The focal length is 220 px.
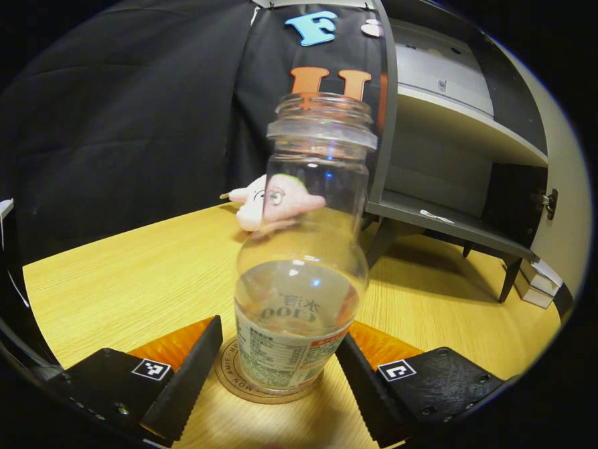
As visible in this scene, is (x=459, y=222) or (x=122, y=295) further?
(x=459, y=222)

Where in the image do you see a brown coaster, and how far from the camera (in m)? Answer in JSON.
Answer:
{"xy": [238, 378], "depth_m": 0.112}

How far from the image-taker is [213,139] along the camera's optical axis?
2.348ft

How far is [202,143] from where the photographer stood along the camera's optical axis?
27.00 inches

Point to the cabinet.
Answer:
(458, 151)

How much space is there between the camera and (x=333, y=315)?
7.6 centimetres

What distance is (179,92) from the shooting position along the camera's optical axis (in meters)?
0.525

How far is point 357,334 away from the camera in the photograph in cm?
11.2

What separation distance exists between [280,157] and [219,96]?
84.1cm

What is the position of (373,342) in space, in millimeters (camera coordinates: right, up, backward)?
(44, -75, -99)

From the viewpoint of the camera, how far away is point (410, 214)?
0.260 meters

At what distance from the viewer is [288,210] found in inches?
3.10

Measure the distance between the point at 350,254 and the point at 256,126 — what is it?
0.775 meters

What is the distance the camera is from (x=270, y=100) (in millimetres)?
668

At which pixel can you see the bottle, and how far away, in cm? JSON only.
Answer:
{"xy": [301, 279], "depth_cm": 7.5}

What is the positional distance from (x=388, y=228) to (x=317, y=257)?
0.244 meters

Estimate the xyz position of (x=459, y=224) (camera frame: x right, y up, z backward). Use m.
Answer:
(0.246, 0.000, -0.260)

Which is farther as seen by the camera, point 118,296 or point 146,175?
point 146,175

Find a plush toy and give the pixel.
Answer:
(263, 202)

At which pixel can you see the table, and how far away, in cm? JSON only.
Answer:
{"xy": [136, 279], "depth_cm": 18.4}

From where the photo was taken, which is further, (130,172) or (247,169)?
(247,169)

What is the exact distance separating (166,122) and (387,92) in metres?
0.684
